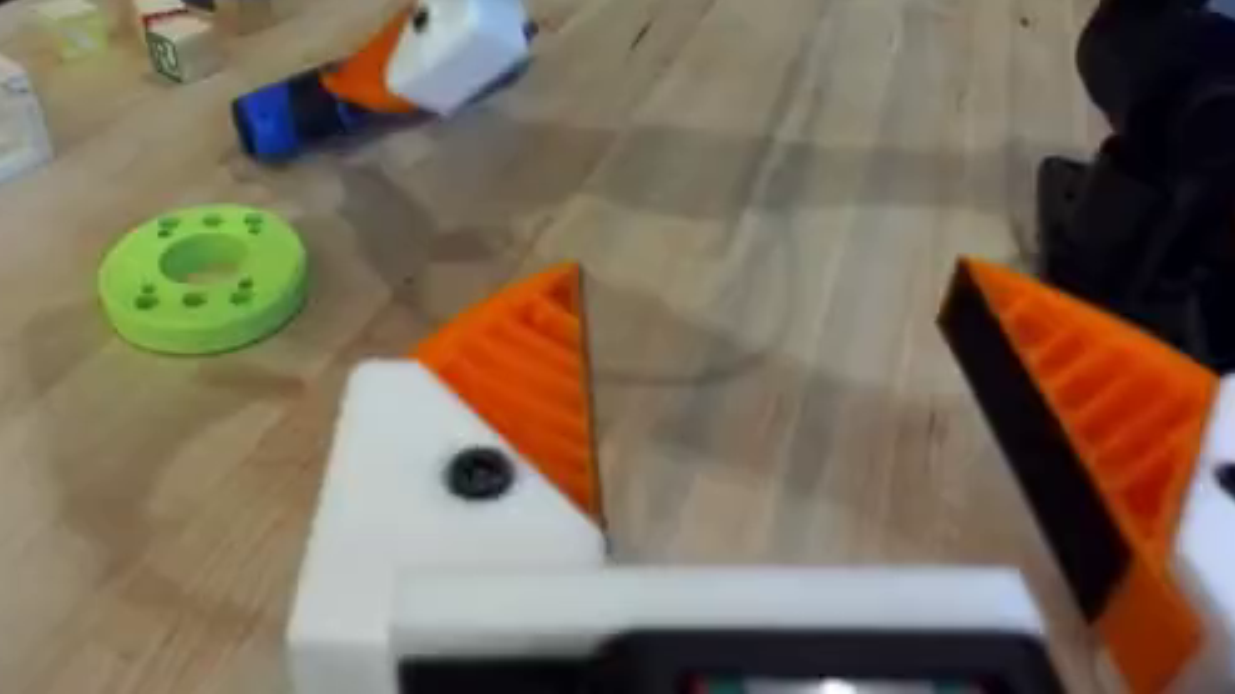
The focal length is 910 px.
width of the disc:
9 centimetres.
